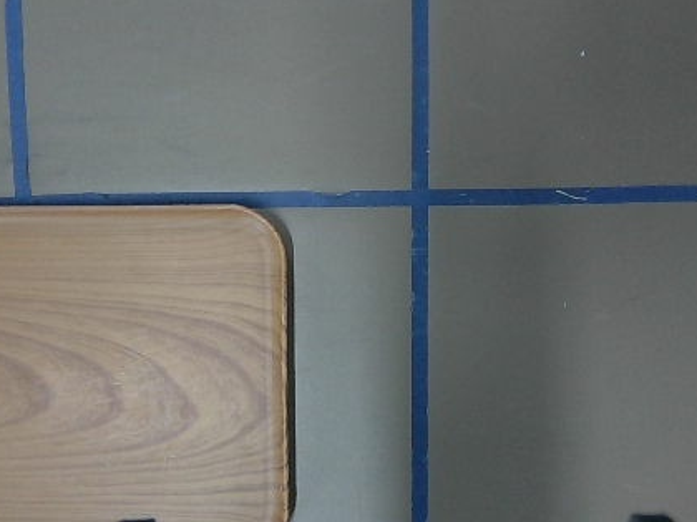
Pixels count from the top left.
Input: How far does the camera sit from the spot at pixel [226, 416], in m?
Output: Approximately 0.479 m.
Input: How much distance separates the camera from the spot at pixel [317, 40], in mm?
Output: 462 mm.
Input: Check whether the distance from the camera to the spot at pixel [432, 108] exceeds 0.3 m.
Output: yes
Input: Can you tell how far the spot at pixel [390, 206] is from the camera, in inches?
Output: The camera is 18.5 in from the spot at pixel [390, 206].
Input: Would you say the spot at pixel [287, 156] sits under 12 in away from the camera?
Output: no
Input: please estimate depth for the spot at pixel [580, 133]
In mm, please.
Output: I'd say 466 mm.
